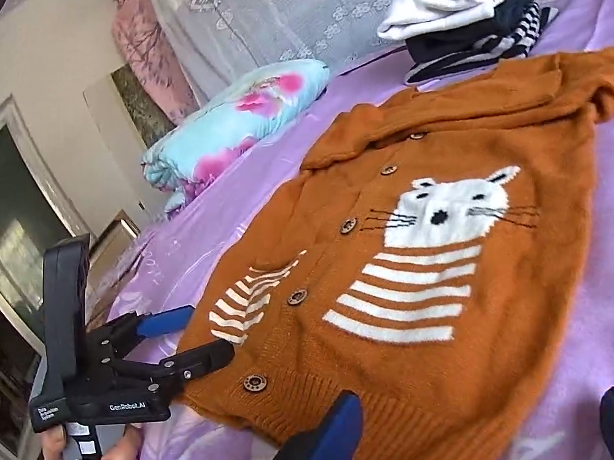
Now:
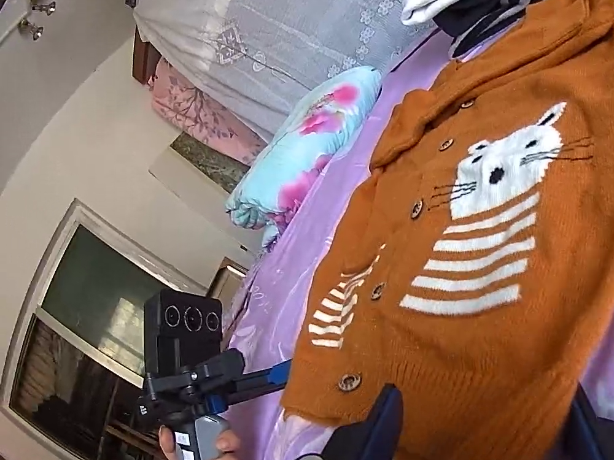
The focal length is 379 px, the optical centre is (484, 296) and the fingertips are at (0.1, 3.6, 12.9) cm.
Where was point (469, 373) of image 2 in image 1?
[392, 400]
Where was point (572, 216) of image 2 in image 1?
[509, 277]
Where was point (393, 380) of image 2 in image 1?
[309, 392]
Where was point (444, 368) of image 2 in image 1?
[365, 390]
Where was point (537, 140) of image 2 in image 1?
[485, 195]
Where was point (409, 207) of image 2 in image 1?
[340, 221]
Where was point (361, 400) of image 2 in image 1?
[269, 405]
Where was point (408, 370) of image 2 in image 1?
[323, 385]
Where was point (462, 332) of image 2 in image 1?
[387, 359]
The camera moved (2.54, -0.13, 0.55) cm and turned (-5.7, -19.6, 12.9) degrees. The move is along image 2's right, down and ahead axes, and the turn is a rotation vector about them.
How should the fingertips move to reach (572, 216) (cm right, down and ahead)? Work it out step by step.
In image 1: (509, 277)
Lens distortion: small
Corrected for the turn = (509, 277) rotated by (5.7, 19.6, -12.9) degrees = (638, 214)
Parallax in x = 638 - 572 = 66 px
Pixels from centre = 638 - 484 = 154 px
Depth = (focal length · move right - pixels from centre · move ahead) / parallax = (379 · 2.54 - 154 · 0.55) / 66 = (962.66 - 84.7) / 66 = 877.96 / 66 = 13.3 cm
Right of the camera = (x - centre x) · depth / focal length = (572 - 484) · 13.3 / 379 = 3.1 cm
Down from the camera = (y - centre y) · depth / focal length = (216 - 296) · 13.3 / 379 = -2.8 cm
From the fingertips = (right, down, depth) - fingertips = (3.1, -2.8, 13.3) - (0.1, 3.6, 12.9) = (3.0, -6.4, 0.4) cm
Would closing now pinch that exact spot? no
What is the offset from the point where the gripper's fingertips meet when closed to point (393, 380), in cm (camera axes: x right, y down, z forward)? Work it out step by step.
In image 1: (309, 392)
Lens distortion: too large to triangulate
Estimated depth ≈ 15.9 cm
Right of the camera ≈ -3.9 cm
Down from the camera ≈ 3.7 cm
From the fingertips = (right, down, depth) - fingertips = (-3.9, 3.7, 15.9) - (0.1, 3.6, 12.9) = (-4.0, 0.1, 3.0) cm
Would closing now pinch that exact spot? no
